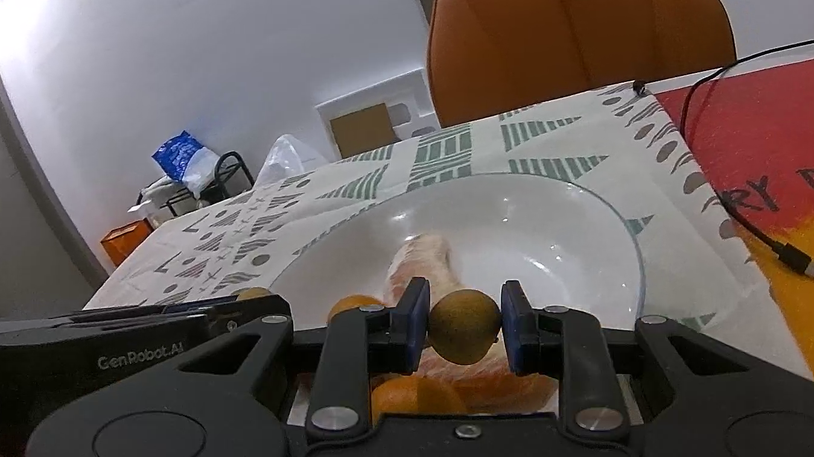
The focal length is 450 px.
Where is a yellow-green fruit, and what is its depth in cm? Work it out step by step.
Location: (463, 320)
Edges: (442, 356), (484, 293)
Span in the image = sqrt((484 - 442)^2 + (356 - 293)^2) = 76 px
True span: about 2.1 cm
Depth = focal length * true span / span in the image = 450 * 2.1 / 76 = 12.4 cm
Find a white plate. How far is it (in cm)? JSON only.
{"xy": [544, 233], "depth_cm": 23.7}
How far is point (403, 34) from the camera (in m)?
1.566
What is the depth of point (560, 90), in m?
0.672
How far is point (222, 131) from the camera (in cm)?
177.1
